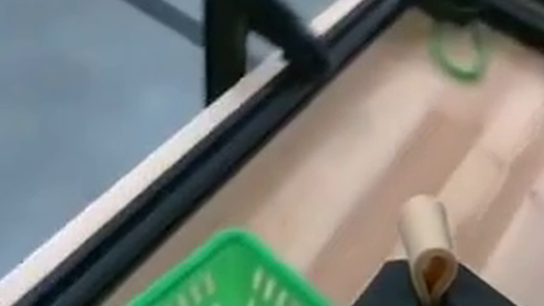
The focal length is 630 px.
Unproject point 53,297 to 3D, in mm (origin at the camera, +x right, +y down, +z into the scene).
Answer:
(-95, 64, 292)

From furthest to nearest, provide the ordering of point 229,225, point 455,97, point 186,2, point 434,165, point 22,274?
point 186,2
point 455,97
point 434,165
point 229,225
point 22,274

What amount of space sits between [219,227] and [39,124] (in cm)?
126.5

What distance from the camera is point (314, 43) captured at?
0.375 m

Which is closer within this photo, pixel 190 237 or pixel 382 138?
pixel 190 237

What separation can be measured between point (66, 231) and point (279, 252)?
0.340ft

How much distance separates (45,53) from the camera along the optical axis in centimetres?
164.4

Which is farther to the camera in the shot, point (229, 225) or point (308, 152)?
point (308, 152)

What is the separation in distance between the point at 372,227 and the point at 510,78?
16.4cm

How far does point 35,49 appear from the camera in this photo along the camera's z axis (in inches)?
64.87

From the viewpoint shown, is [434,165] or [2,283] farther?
[434,165]

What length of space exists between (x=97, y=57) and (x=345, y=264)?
56.47 inches

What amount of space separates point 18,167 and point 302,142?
46.44 inches

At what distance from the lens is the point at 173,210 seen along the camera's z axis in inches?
12.72

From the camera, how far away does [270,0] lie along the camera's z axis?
375 millimetres

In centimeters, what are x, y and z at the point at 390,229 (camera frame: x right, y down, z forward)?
(6.5, 4.2, 33.6)

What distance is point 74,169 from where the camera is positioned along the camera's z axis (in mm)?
1421

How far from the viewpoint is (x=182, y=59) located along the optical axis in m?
1.666

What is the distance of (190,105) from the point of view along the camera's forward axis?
156.2 cm

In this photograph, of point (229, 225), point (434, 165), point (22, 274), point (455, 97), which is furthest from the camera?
point (455, 97)

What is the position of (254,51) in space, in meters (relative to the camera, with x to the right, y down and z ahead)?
(-0.010, -0.071, 0.454)

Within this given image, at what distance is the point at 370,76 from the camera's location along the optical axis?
41.2 cm

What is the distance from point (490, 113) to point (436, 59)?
5.7 centimetres
